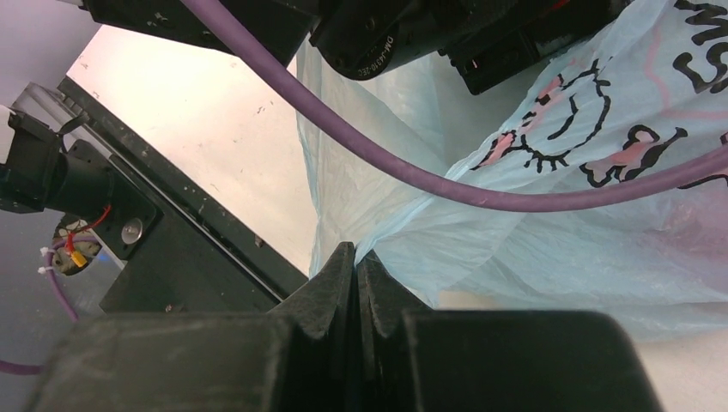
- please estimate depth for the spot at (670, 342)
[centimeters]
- 24.6 centimeters
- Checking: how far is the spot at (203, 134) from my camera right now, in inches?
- 17.2 inches
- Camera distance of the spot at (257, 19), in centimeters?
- 12.4 centimeters
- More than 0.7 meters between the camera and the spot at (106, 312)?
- no
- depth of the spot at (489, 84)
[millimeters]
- 254 millimeters
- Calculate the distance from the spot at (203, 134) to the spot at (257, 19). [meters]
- 0.347 meters
